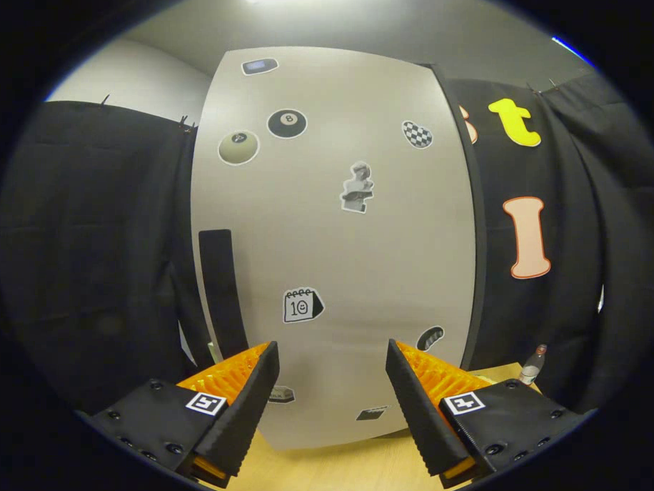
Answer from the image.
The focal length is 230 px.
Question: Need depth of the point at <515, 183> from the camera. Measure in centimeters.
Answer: 52.1

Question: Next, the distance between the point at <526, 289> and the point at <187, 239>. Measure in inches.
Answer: 49.2

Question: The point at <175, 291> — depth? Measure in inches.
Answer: 33.7

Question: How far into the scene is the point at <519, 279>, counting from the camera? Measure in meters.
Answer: 0.528

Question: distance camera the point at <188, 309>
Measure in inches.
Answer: 33.4

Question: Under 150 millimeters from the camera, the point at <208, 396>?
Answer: yes

